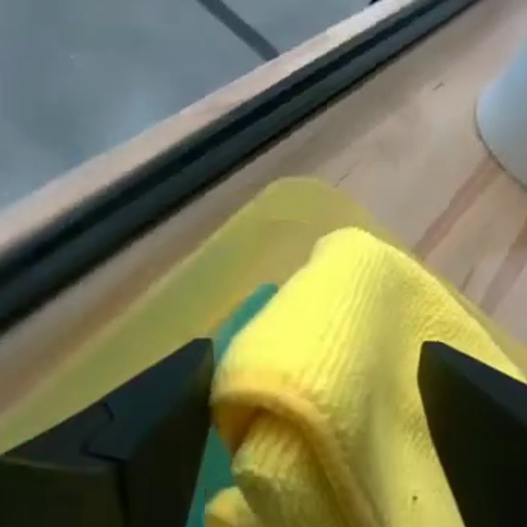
- In the gripper's frame of reference, is the yellow towel @ (x=344, y=488) up or down from the jaws' axis, and how much, in millimeters? A rough figure will do. Don't use digits.
- Down by twelve millimetres.
